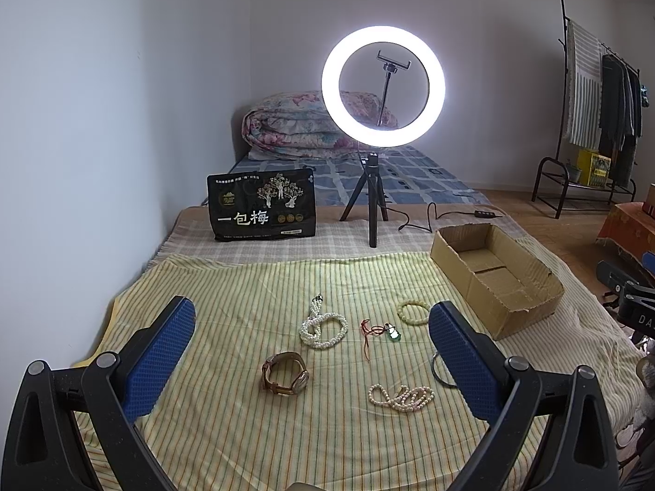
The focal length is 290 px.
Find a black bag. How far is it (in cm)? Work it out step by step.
Location: (261, 209)
Endpoints: (208, 208), (315, 202)
Apparent span = √((315 - 208)² + (208 - 202)²) = 107 px
True span ≈ 23.7 cm
Depth = focal length × true span / apparent span = 290 × 23.7 / 107 = 64.2 cm
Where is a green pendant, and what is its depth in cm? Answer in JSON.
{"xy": [382, 331], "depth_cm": 38.7}
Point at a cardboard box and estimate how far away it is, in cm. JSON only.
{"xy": [496, 279], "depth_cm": 46.9}
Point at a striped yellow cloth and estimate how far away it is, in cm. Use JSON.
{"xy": [261, 446], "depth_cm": 23.3}
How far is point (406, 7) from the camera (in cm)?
138.6
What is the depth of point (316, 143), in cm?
132.7
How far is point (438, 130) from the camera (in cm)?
177.3
